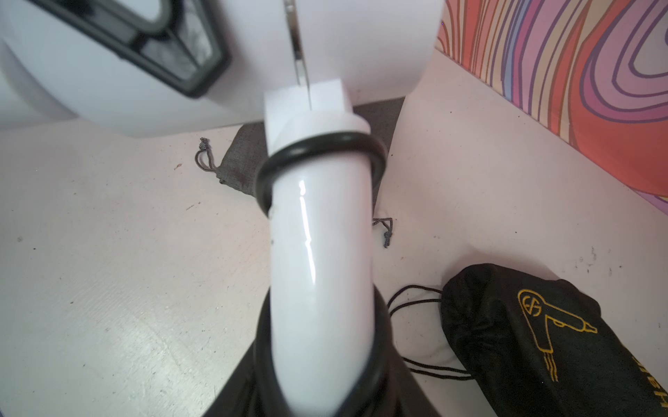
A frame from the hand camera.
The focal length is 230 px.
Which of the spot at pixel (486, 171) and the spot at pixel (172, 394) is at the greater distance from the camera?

the spot at pixel (486, 171)

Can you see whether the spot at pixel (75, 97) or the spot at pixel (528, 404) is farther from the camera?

the spot at pixel (528, 404)

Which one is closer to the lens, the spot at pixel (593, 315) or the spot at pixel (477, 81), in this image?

the spot at pixel (593, 315)

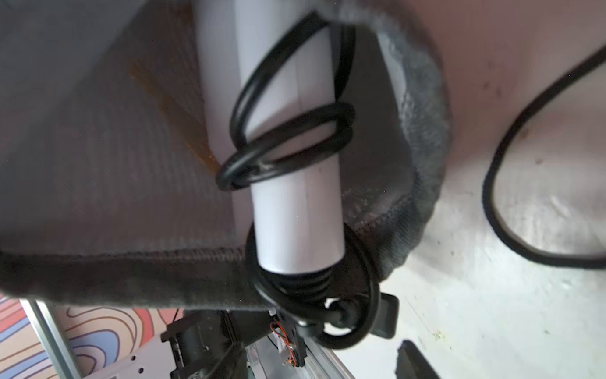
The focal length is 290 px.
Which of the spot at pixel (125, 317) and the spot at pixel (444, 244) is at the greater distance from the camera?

the spot at pixel (125, 317)

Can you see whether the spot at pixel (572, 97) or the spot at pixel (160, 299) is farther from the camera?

the spot at pixel (160, 299)

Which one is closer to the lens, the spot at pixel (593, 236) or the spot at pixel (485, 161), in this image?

the spot at pixel (593, 236)

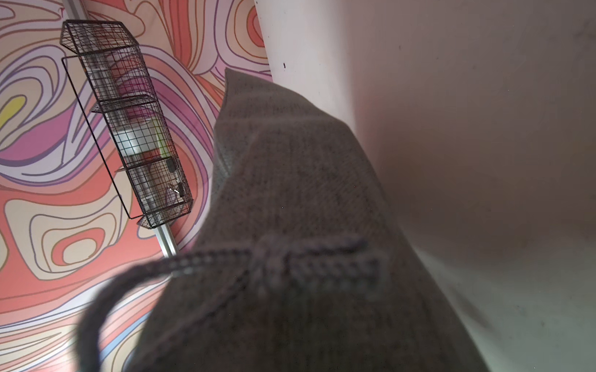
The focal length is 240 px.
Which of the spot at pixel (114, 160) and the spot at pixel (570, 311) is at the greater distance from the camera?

the spot at pixel (114, 160)

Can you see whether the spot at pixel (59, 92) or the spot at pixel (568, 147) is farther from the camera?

the spot at pixel (59, 92)

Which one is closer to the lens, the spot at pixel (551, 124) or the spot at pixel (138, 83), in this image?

the spot at pixel (551, 124)

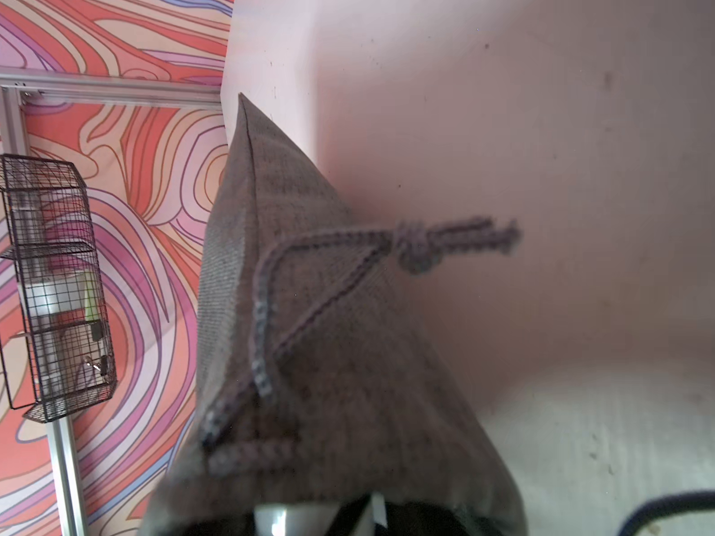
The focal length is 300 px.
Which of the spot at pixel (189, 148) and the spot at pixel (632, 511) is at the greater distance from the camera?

the spot at pixel (189, 148)

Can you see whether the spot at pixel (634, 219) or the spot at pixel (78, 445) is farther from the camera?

the spot at pixel (78, 445)

